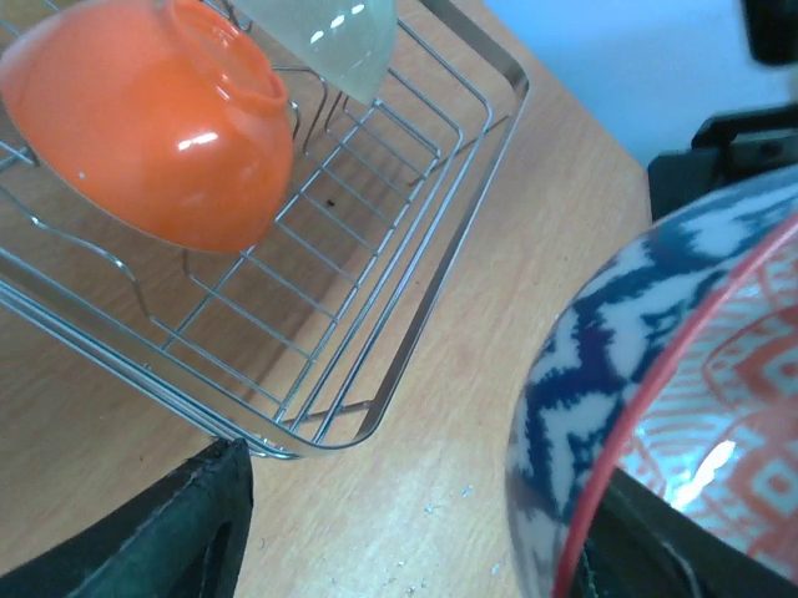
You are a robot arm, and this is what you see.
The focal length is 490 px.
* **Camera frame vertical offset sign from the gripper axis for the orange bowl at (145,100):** Up
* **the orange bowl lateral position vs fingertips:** Left by 3.5 in
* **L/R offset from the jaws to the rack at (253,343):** Left by 3.3 in
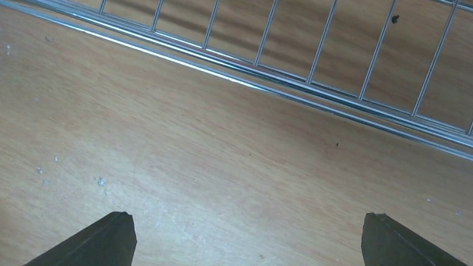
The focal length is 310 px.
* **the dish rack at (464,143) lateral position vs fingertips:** Right by 5.2 in
